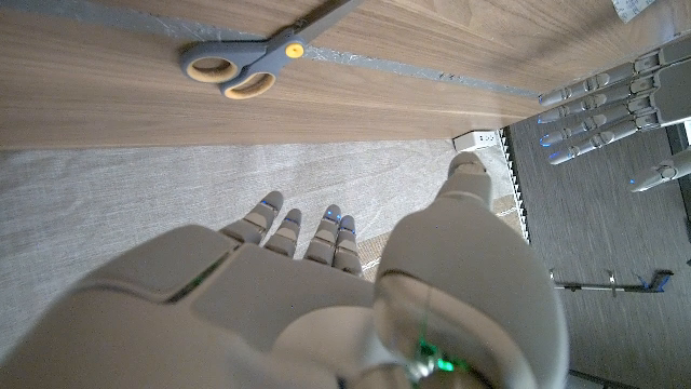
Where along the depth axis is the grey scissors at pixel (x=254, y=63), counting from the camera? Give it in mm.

I'd say 225 millimetres.

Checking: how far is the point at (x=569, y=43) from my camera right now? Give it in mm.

About 352 millimetres.

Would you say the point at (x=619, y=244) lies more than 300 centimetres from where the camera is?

no

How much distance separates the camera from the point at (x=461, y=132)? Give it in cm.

Roughly 75.0 centimetres from the viewpoint.

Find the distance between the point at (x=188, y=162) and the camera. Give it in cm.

Estimated at 40.1 centimetres.

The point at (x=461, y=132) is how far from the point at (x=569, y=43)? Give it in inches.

I'd say 15.7 inches.

